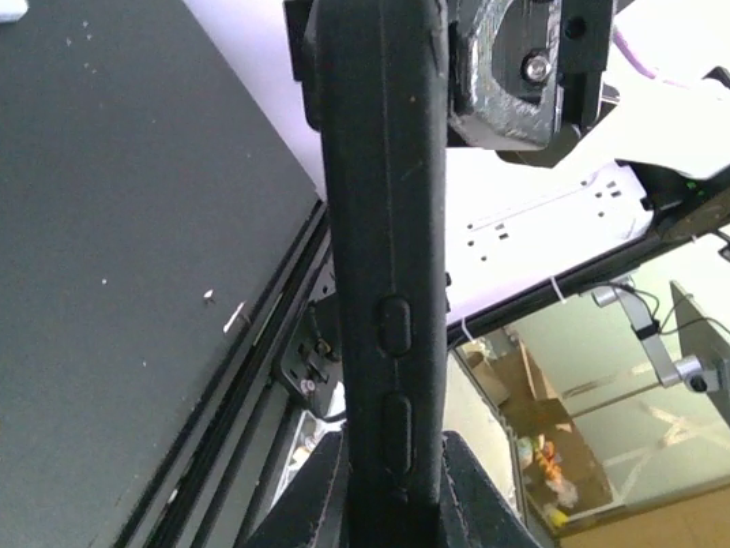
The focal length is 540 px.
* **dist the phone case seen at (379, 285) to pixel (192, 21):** 0.688 m.
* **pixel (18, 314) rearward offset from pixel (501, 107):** 0.185 m.
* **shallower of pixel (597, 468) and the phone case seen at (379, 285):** The phone case seen at (379, 285).
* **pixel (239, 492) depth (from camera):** 0.371 m.
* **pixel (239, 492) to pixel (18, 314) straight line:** 0.180 m.
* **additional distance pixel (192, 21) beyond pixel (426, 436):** 0.576 m.
